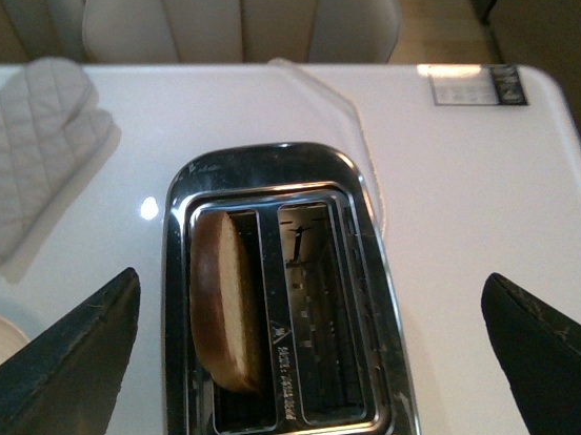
(1) With scissors working up from the picture's bottom, which of the bread at pixel x=221, y=297 or the toaster at pixel x=281, y=172 do they reach first? Answer in JSON.
Solution: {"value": "the bread"}
(2) Consider two claims. First: the toaster at pixel x=281, y=172 is farther from the lens than the bread at pixel x=221, y=297. Second: the bread at pixel x=221, y=297 is farther from the lens than the toaster at pixel x=281, y=172. Which one is wrong, the second claim or the first claim? Answer in JSON.
Solution: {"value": "the second claim"}
(3) Moving straight from the camera at a steady speed, which of the bread at pixel x=221, y=297 or the toaster at pixel x=281, y=172 would be reached sooner? Answer in JSON.
Solution: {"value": "the bread"}
(4) In image coordinates where y increases downward, which object has the smaller y value: the bread at pixel x=221, y=297 or the toaster at pixel x=281, y=172? Answer in JSON.
Solution: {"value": "the toaster"}
